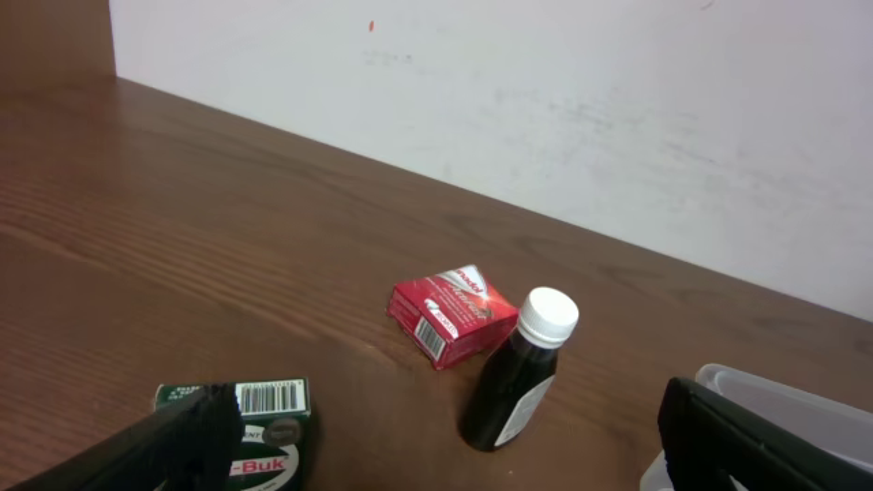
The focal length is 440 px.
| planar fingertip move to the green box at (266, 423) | Left by 3 inches, down by 4 inches |
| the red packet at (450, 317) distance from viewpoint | 13 inches |
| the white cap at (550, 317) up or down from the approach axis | Down |
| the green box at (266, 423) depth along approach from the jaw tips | 3 inches |
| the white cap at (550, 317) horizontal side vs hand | Right |
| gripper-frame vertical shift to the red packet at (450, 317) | Down by 5 inches |
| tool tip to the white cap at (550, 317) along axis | 5 inches |
